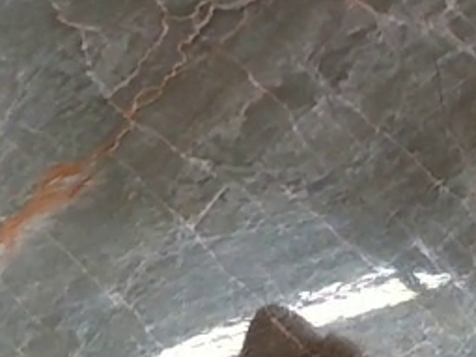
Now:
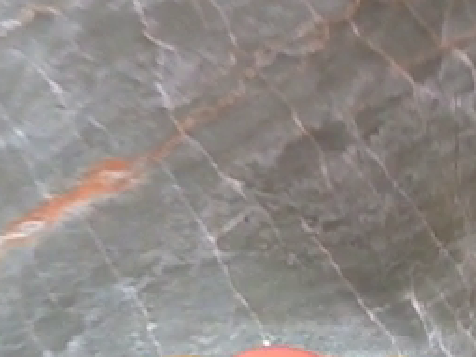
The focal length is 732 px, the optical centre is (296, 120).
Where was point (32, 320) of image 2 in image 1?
[21, 346]
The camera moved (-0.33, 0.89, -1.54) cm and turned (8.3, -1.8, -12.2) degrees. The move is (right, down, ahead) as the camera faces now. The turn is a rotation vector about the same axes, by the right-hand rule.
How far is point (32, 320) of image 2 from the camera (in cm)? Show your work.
Match in image 1: (21, 346)
Lens distortion: small
With the camera's turn undone = (21, 346) rotated by (-8.3, 1.8, 12.2) degrees = (-21, 399)
Disparity in y = 399 - 320 = 79 px
Pixels from centre = 399 - 120 = 279 px
Depth = (focal length * move down - pixels from centre * move ahead) / disparity = (732 * 0.89 - 279 * (-1.54)) / 79 = (651.48 - (-429.66)) / 79 = 1081.14 / 79 = 13.7 cm
